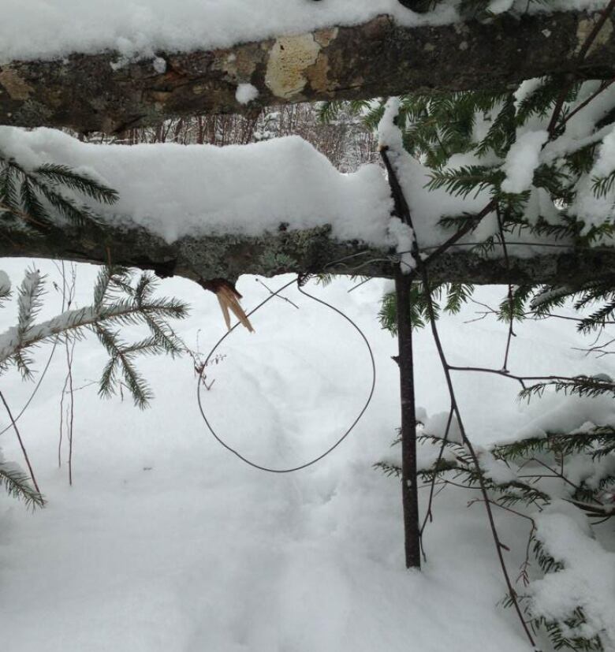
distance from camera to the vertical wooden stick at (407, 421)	477 millimeters
